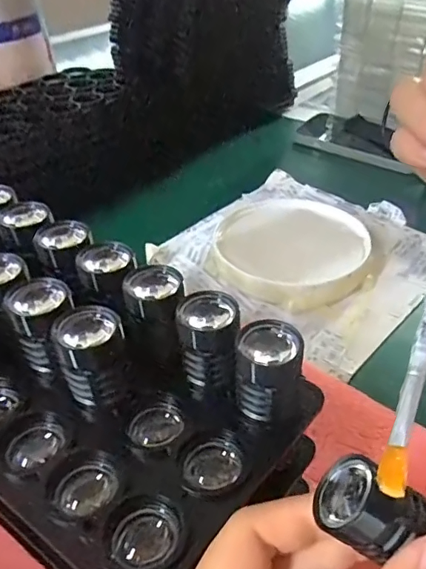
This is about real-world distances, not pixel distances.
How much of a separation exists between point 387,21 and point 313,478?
0.48 meters

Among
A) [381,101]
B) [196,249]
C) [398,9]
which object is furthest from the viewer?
[381,101]

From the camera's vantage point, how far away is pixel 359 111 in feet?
1.94

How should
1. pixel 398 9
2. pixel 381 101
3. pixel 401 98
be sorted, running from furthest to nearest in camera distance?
pixel 381 101 > pixel 398 9 > pixel 401 98

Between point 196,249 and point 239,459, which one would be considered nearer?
point 239,459

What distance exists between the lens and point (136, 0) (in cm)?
51.7

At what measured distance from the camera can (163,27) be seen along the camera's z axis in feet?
1.73

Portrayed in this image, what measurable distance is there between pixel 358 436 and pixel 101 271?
154mm

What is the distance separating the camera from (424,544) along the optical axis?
115 mm

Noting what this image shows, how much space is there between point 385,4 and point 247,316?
0.37 meters

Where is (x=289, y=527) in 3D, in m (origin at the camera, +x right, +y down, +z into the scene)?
(0.023, 0.073, 0.138)

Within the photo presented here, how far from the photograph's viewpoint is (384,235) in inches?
16.48

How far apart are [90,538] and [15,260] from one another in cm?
11.3

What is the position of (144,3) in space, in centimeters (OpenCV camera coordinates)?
(-6.1, -26.1, 51.6)

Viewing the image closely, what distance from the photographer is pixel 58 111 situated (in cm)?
44.4

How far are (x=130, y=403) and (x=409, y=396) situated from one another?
10.1cm

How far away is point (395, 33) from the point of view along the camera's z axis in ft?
1.72

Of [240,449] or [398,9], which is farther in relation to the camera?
[398,9]

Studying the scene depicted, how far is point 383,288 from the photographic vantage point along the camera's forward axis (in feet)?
1.18

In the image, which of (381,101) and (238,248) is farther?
(381,101)

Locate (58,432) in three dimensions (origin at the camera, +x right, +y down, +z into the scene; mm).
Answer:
(-55, 54, 179)

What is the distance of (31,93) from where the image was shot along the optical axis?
17.97 inches

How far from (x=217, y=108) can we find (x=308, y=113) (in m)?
0.14
